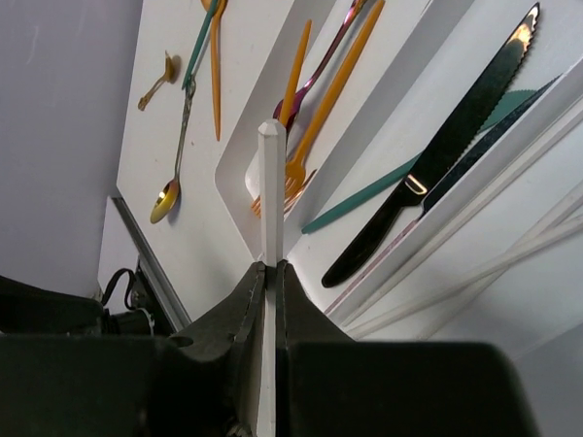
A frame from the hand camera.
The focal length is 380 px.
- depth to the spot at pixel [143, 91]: 23.7 inches
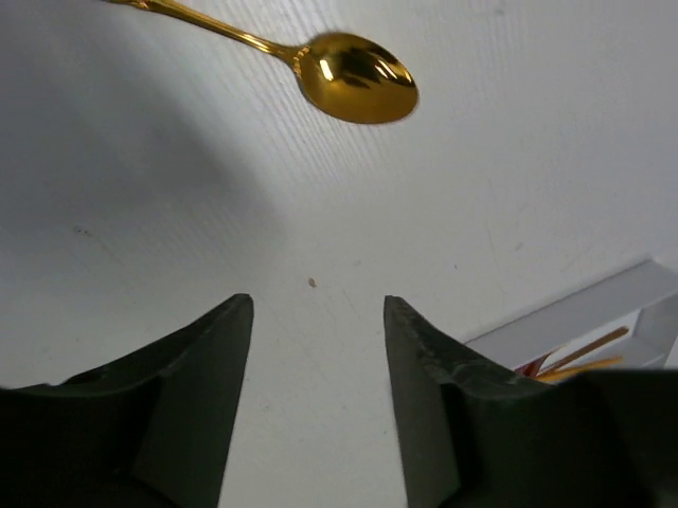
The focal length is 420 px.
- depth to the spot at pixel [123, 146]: 6.8 inches
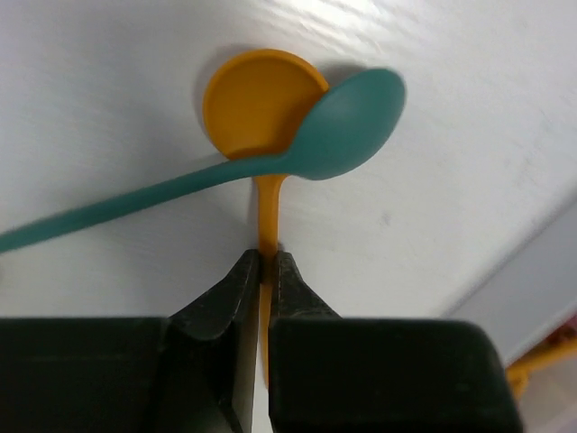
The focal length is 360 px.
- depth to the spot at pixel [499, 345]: 6.4 inches
